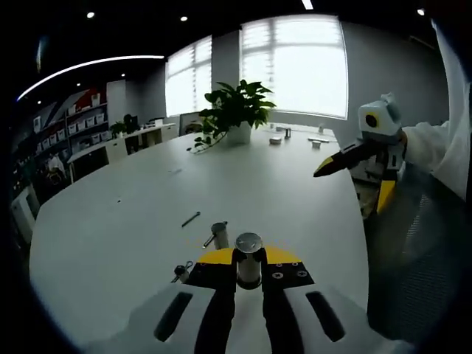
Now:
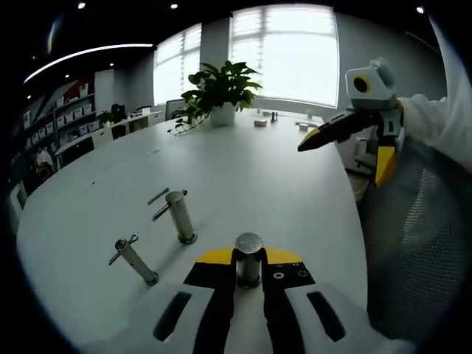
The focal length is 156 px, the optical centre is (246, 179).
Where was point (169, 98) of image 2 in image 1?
[183, 111]
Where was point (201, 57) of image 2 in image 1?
[213, 70]
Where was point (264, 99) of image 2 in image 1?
[277, 112]
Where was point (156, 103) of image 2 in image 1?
[169, 115]
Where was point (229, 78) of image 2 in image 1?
[245, 96]
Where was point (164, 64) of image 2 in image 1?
[175, 76]
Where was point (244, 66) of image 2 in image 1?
[259, 86]
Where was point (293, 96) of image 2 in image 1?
[304, 109]
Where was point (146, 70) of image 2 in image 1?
[158, 82]
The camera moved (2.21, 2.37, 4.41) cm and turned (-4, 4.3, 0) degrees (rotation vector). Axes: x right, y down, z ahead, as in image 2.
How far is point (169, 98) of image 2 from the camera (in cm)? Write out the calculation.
Same point in image 1: (183, 111)
Lens distortion: too large to triangulate
Estimated depth ≈ 306.9 cm
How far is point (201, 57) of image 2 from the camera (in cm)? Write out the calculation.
Same point in image 1: (213, 70)
Lens distortion: too large to triangulate
Estimated depth ≈ 219.1 cm
